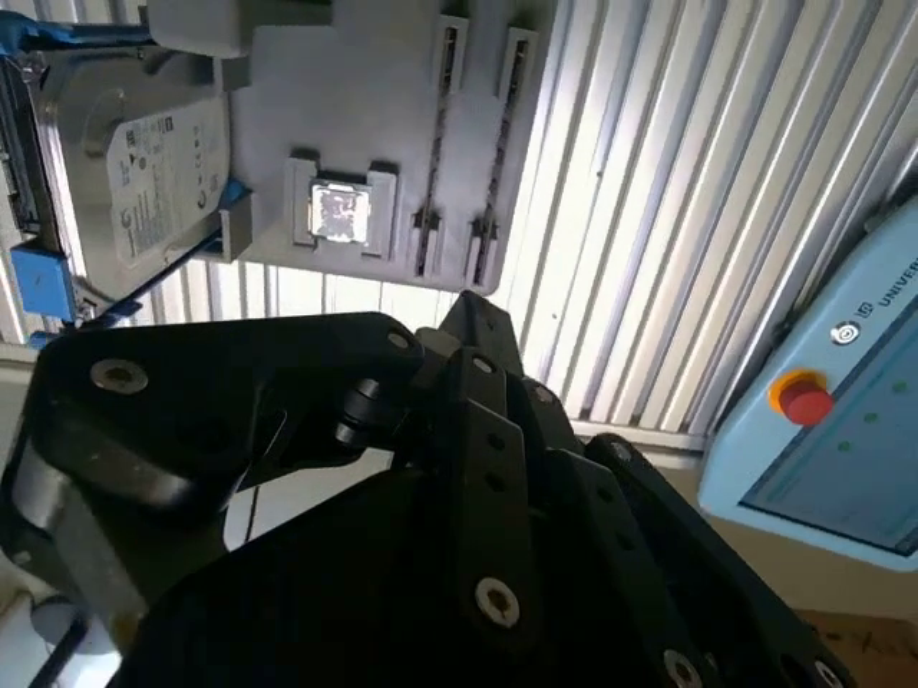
**Question:** What gripper opening do I need for the small silver chip at (339, 214)? Measure in centimetres.
**Answer:** 3.4 centimeters.

